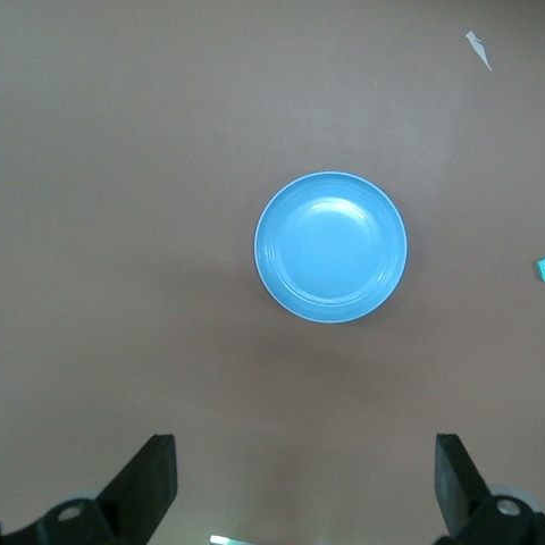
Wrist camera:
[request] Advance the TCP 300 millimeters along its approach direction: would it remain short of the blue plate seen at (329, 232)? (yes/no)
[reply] Yes
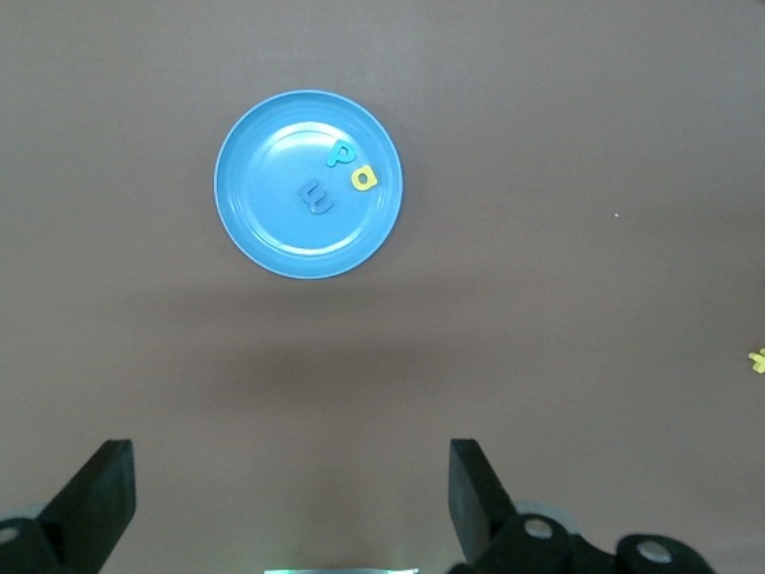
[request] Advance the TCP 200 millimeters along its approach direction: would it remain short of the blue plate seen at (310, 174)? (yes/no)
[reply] Yes
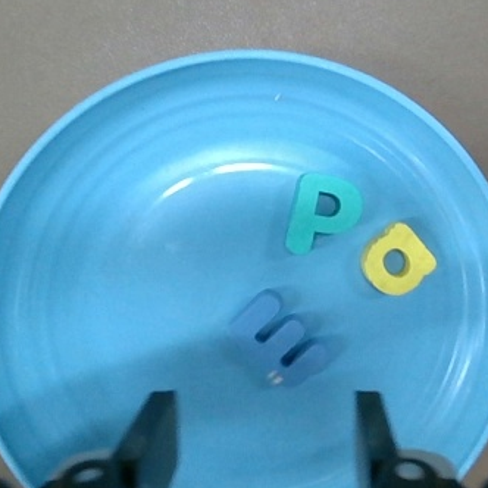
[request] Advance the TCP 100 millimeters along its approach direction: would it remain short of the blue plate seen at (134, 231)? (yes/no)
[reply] No
